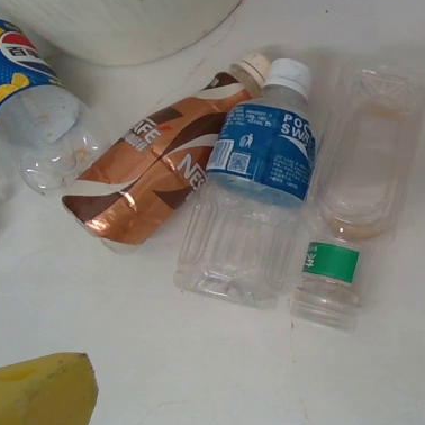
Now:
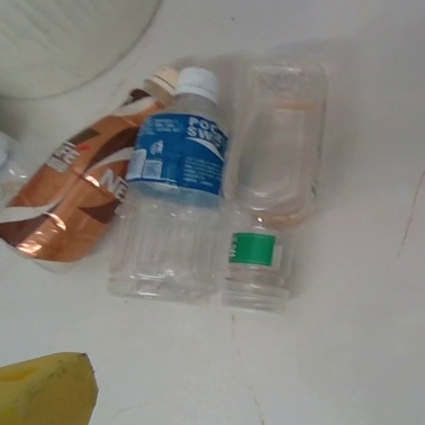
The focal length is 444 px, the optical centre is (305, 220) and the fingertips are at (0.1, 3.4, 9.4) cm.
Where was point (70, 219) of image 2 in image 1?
[140, 201]
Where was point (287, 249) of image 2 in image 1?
[362, 264]
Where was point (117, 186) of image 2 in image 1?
[193, 172]
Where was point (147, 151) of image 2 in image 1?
[235, 142]
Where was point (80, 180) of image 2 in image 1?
[158, 162]
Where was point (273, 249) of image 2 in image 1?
[356, 266]
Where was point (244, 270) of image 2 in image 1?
[318, 282]
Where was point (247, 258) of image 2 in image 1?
[325, 270]
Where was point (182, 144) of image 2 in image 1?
[273, 140]
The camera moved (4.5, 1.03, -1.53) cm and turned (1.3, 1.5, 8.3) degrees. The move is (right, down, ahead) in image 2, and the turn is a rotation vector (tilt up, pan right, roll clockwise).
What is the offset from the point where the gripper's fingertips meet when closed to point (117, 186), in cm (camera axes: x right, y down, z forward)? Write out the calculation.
Same point in image 1: (193, 172)
Lens distortion: small
With the camera's turn undone = (193, 172) rotated by (-1.3, -1.5, -8.3) degrees = (176, 199)
Disparity in x = 176 - 117 = 59 px
Pixels from centre = 176 - 305 = -129 px
Depth = (focal length * move right - pixels from centre * move ahead) / disparity = (444 * 4.5 - (-129) * (-1.53)) / 59 = (1998 - 197.37) / 59 = 1800.63 / 59 = 30.5 cm
Right of the camera = (x - centre x) * depth / focal length = (117 - 305) * 30.5 / 444 = -12.9 cm
Down from the camera = (y - centre y) * depth / focal length = (186 - 220) * 30.5 / 444 = -2.3 cm
From the fingertips = (right, down, depth) - fingertips = (-12.9, -2.3, 30.5) - (0.1, 3.4, 9.4) = (-13.0, -5.7, 21.1) cm
Is that point where the fingertips would close? no
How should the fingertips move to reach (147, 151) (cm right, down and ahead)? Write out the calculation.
Same point in image 1: (235, 142)
Lens distortion: small
With the camera's turn undone = (235, 142) rotated by (-1.3, -1.5, -8.3) degrees = (214, 164)
Disparity in x = 214 - 147 = 67 px
Pixels from centre = 214 - 305 = -91 px
Depth = (focal length * move right - pixels from centre * move ahead) / disparity = (444 * 4.5 - (-91) * (-1.53)) / 67 = (1998 - 139.23) / 67 = 1858.77 / 67 = 27.7 cm
Right of the camera = (x - centre x) * depth / focal length = (147 - 305) * 27.7 / 444 = -9.9 cm
Down from the camera = (y - centre y) * depth / focal length = (151 - 220) * 27.7 / 444 = -4.3 cm
From the fingertips = (right, down, depth) - fingertips = (-9.9, -4.3, 27.7) - (0.1, 3.4, 9.4) = (-10.0, -7.7, 18.3) cm
Is that point where the fingertips would close? no
